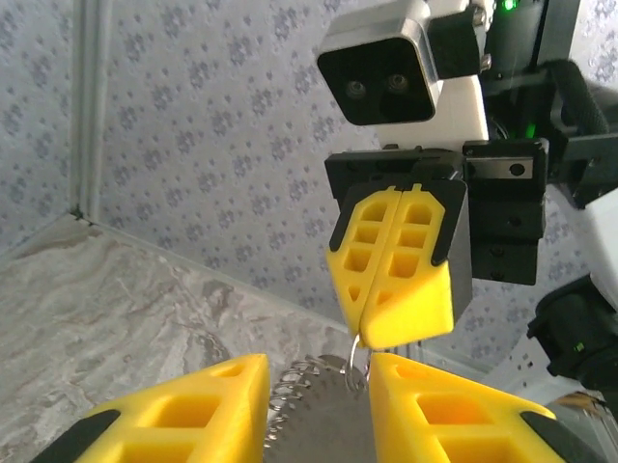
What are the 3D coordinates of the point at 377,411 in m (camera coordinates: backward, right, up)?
(-0.082, 0.014, -0.039)

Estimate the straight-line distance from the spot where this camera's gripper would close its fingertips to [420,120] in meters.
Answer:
0.114

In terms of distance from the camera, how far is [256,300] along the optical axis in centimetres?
77.7

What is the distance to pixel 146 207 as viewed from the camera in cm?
81.3

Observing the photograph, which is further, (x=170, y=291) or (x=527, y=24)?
(x=170, y=291)

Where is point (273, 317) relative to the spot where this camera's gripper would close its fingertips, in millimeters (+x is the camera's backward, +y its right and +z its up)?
(-666, -81, -137)

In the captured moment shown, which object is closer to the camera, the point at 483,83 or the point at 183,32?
the point at 483,83

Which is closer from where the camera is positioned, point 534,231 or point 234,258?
point 534,231

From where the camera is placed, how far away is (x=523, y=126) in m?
0.238

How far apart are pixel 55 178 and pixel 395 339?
31.26 inches

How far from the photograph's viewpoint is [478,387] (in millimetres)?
71

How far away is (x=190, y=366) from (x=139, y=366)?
0.077 meters

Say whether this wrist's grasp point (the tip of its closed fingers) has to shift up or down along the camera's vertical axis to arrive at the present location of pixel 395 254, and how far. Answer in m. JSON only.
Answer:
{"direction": "up", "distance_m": 0.027}

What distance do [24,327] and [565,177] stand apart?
699 mm

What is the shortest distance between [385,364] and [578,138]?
0.207 meters

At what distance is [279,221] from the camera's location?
2.541 feet

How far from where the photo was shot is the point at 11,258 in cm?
64.5

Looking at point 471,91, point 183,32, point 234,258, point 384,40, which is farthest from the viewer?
point 234,258

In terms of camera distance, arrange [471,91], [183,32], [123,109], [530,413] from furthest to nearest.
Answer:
[123,109] → [183,32] → [471,91] → [530,413]

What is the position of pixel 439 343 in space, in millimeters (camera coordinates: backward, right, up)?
(-860, 287, -255)

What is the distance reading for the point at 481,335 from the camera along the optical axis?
83.0 centimetres

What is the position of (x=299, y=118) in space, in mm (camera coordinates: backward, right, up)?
(-657, -24, 198)

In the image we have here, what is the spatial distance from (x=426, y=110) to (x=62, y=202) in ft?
2.730

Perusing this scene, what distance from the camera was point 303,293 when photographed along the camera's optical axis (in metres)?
0.864

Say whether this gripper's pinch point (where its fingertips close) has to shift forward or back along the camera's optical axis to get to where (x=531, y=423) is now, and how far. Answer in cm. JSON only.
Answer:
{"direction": "back", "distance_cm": 3.3}

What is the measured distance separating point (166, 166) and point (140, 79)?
0.539 feet

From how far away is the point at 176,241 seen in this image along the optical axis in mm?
848
